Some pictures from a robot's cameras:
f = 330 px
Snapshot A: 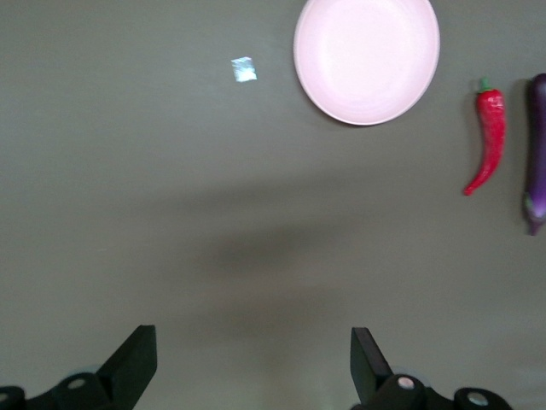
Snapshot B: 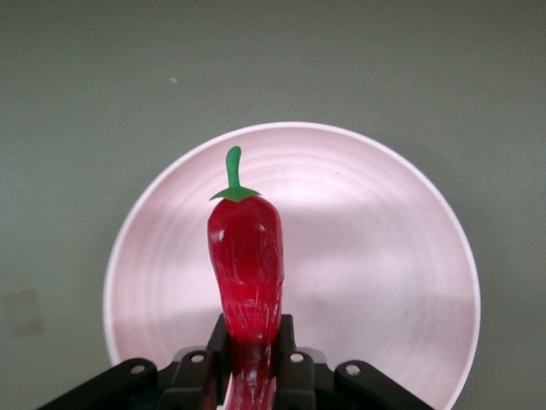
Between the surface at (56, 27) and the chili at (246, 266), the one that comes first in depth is the chili at (246, 266).
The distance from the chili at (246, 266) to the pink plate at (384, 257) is 9.9 cm.
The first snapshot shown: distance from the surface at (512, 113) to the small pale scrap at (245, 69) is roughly 40.9 cm
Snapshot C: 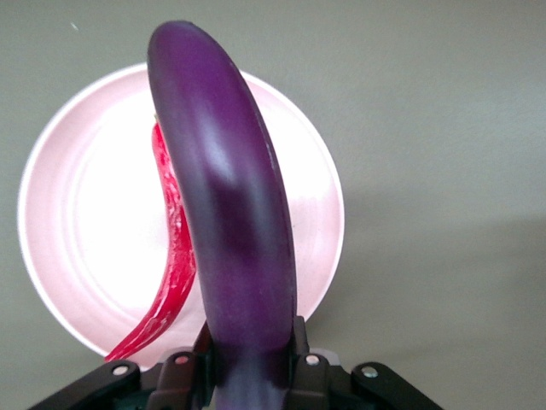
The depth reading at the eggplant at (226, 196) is 9.7 cm.
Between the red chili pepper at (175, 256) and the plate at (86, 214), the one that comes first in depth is the red chili pepper.
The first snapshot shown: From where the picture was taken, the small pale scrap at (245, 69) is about 45.9 cm away.
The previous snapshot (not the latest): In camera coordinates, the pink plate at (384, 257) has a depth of 19.0 cm.
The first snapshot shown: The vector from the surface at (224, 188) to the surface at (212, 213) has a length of 4.3 cm.
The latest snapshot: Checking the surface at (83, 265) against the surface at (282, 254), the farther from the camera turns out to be the surface at (83, 265).
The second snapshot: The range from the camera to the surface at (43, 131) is 20.0 cm.
